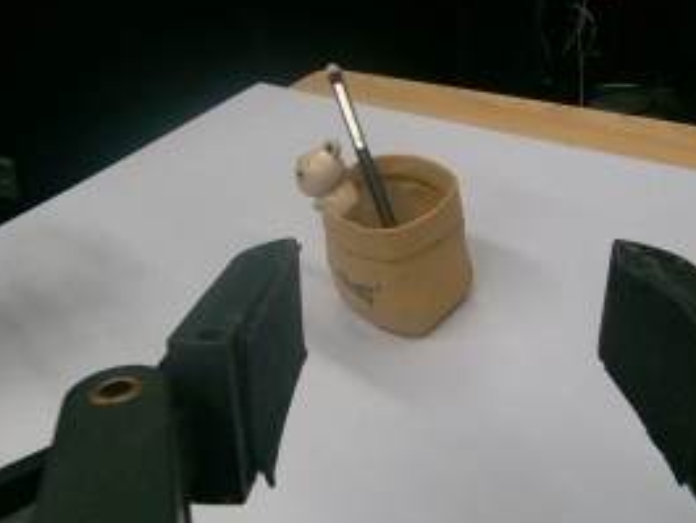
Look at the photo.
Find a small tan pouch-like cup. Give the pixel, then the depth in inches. (397,261), 11 inches
